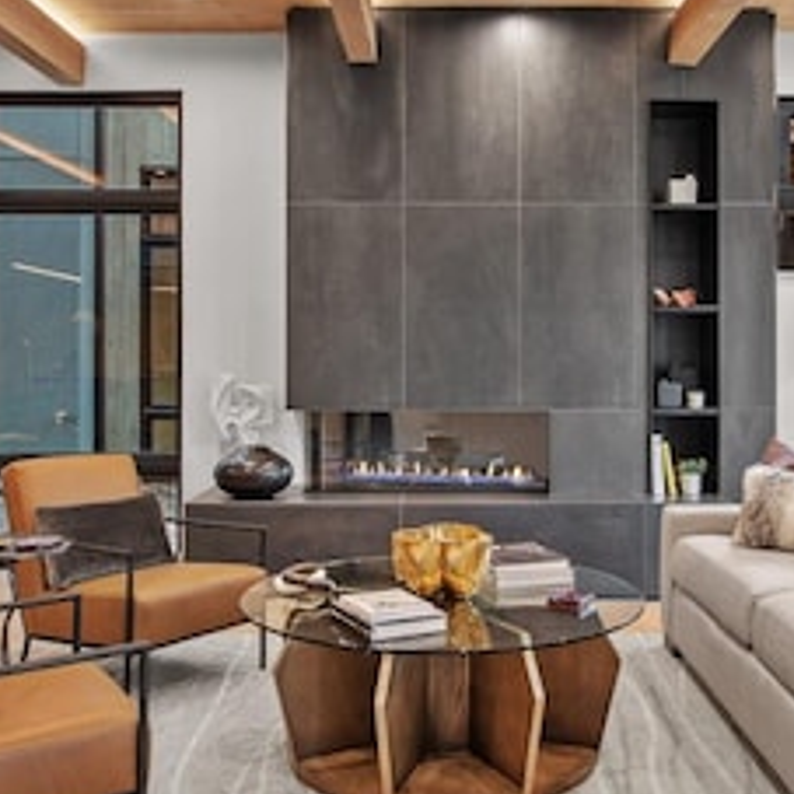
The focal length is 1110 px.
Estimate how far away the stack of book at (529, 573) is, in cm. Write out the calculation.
Opposite edges: (487, 575), (575, 575)
True span ≈ 26.5 cm
Span in the image = 575 - 487 = 88 px
Distance = focal length * true span / span in the image = 1110 * 26.5 / 88 = 334.3 cm
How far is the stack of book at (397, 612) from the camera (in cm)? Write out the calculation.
Opposite edges: (342, 619), (445, 611)
True span ≈ 27.2 cm
Span in the image = sqrt((445 - 342)^2 + (619 - 611)^2) = 103 px
Distance = focal length * true span / span in the image = 1110 * 27.2 / 103 = 293.1 cm
